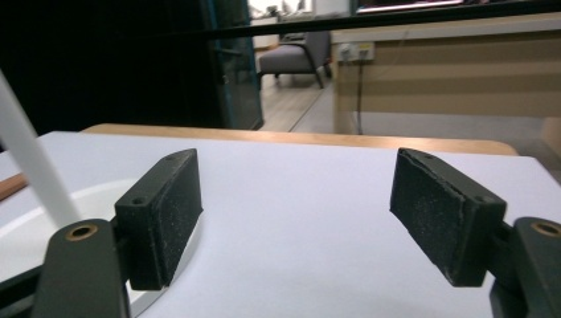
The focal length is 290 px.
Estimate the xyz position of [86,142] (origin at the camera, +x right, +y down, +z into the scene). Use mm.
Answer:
(-345, -29, 511)

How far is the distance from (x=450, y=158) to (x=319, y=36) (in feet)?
10.069

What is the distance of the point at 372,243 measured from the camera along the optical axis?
23.1cm

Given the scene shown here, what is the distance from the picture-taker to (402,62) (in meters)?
1.324

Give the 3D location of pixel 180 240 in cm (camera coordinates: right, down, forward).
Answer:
(-2.9, 2.4, 8.5)

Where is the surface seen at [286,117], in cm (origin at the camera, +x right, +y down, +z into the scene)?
(6.0, -36.0, 250.0)

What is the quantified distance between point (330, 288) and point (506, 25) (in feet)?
4.596

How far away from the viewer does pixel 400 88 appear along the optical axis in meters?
1.380

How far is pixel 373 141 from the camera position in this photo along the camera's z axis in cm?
43.9

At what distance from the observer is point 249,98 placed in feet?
6.491

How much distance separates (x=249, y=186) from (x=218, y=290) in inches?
5.34

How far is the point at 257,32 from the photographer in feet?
3.583

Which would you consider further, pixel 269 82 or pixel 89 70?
pixel 269 82

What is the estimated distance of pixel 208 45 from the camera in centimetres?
142.9

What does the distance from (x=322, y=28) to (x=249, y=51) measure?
0.998m

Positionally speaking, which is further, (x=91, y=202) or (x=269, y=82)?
(x=269, y=82)

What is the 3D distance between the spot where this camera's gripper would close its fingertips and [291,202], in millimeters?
184

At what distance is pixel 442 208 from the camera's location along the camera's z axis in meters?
0.079

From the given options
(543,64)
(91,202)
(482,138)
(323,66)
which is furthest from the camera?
(323,66)

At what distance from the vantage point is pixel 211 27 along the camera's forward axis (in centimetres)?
143.8

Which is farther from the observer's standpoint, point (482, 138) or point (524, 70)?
point (482, 138)

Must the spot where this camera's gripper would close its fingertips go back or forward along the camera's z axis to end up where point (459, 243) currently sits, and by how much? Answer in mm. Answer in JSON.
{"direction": "back", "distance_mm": 40}

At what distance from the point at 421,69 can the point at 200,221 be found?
4.439 feet

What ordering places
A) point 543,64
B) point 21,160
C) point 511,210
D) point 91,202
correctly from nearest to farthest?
point 21,160, point 511,210, point 91,202, point 543,64

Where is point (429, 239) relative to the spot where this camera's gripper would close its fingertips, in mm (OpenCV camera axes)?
(36, 18, -27)

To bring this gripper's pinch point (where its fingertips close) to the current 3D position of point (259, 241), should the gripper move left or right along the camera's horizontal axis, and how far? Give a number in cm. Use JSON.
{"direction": "left", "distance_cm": 2.6}

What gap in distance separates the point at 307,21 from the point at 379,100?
0.612 meters
